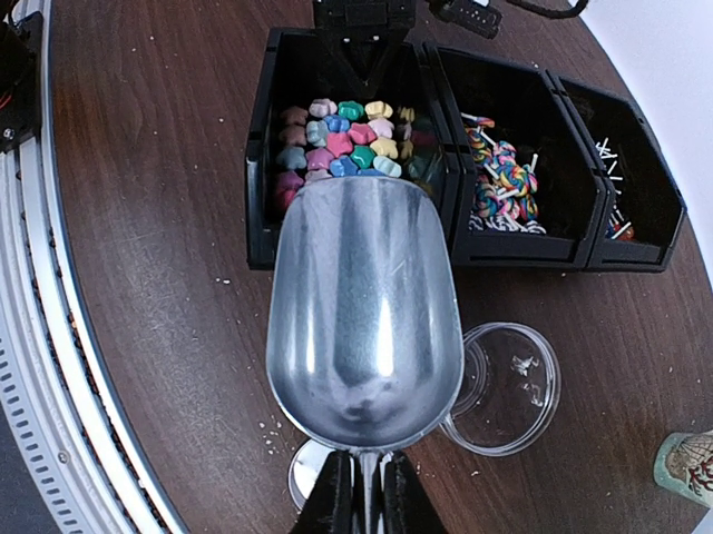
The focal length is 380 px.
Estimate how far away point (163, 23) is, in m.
0.305
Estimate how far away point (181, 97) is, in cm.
29.7
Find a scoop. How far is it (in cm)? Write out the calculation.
Position in the image: (364, 339)
Endpoints: (266, 354), (462, 354)
Apparent span = 462 - 266 = 196 px
Actual span: about 5.4 cm
Distance = focal length * actual span / apparent span = 380 * 5.4 / 196 = 10.5 cm
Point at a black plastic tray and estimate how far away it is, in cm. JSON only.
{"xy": [652, 200], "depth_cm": 28.9}
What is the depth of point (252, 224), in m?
0.205
